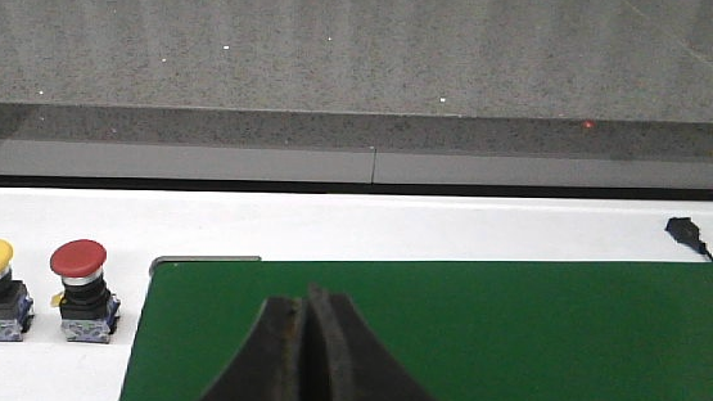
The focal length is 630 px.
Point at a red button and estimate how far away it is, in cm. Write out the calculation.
Location: (77, 258)
Endpoints: (52, 258), (105, 258)
Apparent span = 105 - 52 = 53 px
True span ≈ 3.7 cm
Depth = focal length · true span / apparent span = 630 · 3.7 / 53 = 44.0 cm
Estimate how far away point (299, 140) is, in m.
0.616
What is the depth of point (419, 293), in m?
0.435
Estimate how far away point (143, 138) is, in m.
0.619
